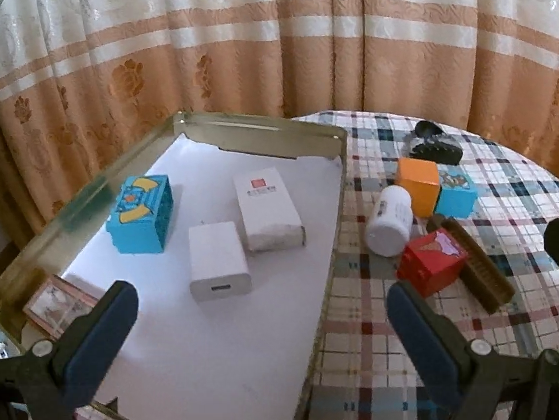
Query: A person stands opposite the camera, facing it. Is 'reach right from the blue block at <142, 213>' the right advice for getting the white bottle at <388, 226>?
(a) no (b) yes
Result: (a) no
Query: To switch this shot from landscape to portrait, suppose you rotate it a quarter turn to the right, clockwise. Would the white bottle at <388, 226> then sit below or above the white charger?
(a) above (b) below
Result: (b) below
